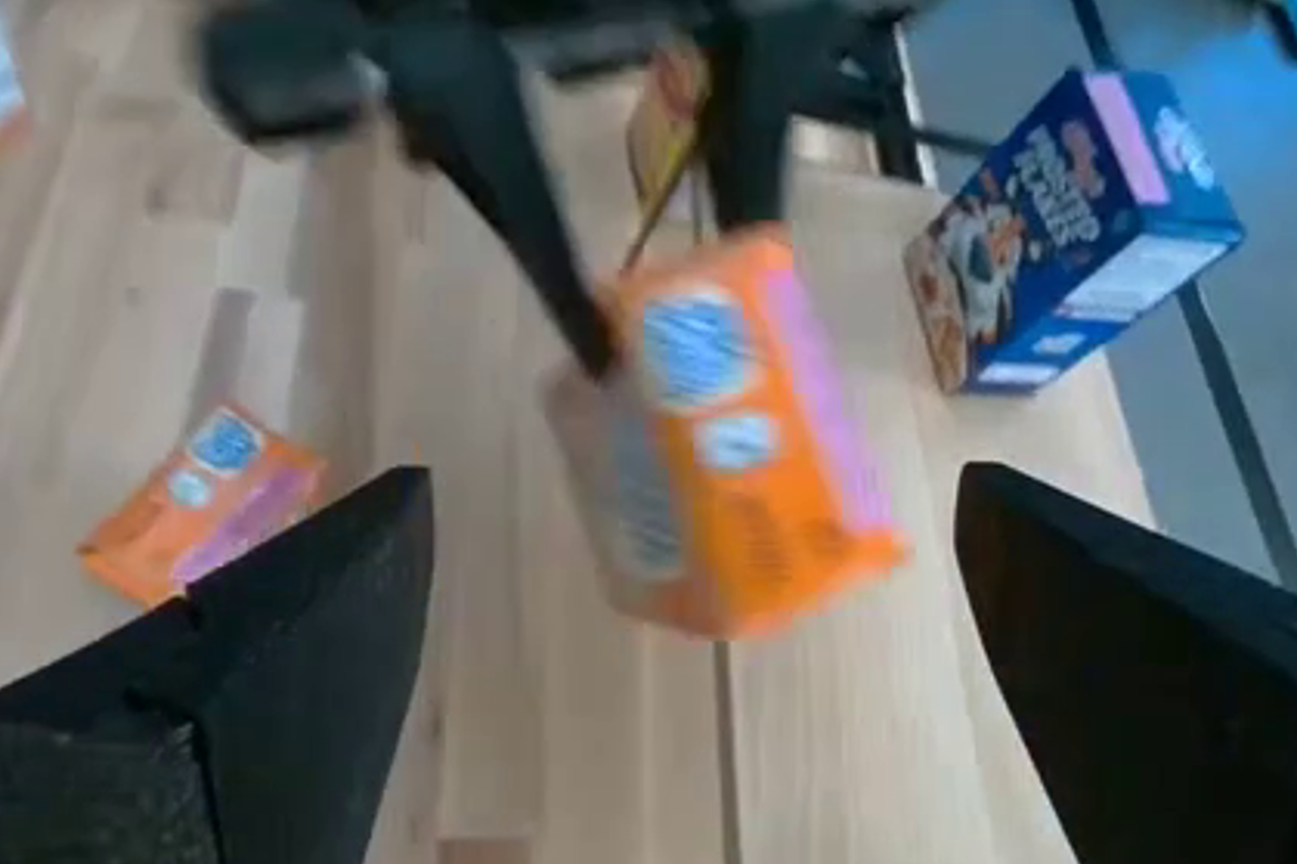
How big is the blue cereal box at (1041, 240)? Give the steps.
Real size ≈ 12.5 cm
Edge pixels: (925, 327), (1192, 130)
Size in pixels = √((1192 - 925)² + (327 - 130)²) = 332 px
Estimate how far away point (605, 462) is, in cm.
23.3
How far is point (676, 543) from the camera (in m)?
0.202
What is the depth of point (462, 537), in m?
0.479
